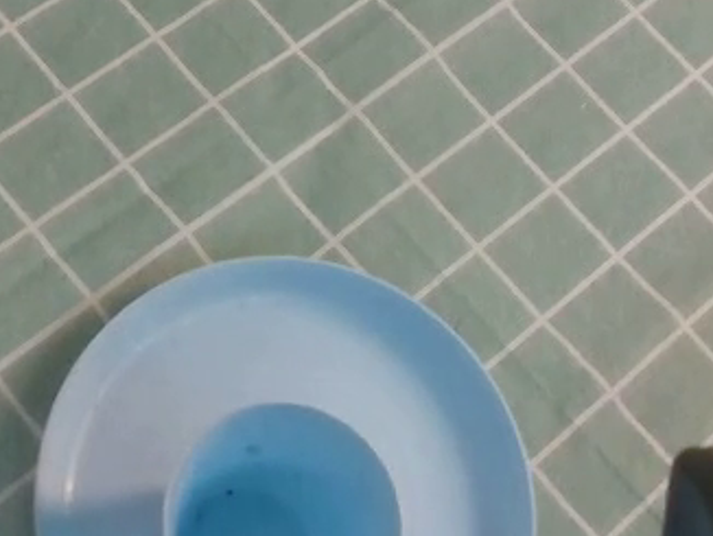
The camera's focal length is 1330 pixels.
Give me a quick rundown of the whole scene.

A light blue round plate with a darker blue round shape in its middle sits on a green surface with a grid of pale lines. The plate is cut off by the bottom of the frame. A dark object, probably part of the gripper, pokes in at the lower right corner.

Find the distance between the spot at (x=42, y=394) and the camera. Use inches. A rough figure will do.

about 19 inches

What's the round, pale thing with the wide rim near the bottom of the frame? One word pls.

Plate

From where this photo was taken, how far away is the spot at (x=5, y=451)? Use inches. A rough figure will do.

about 19 inches

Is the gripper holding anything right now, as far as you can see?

Nothing is visibly held, though only a dark bit at the lower right edge, likely part of the gripper, is in view.

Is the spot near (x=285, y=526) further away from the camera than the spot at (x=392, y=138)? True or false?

false

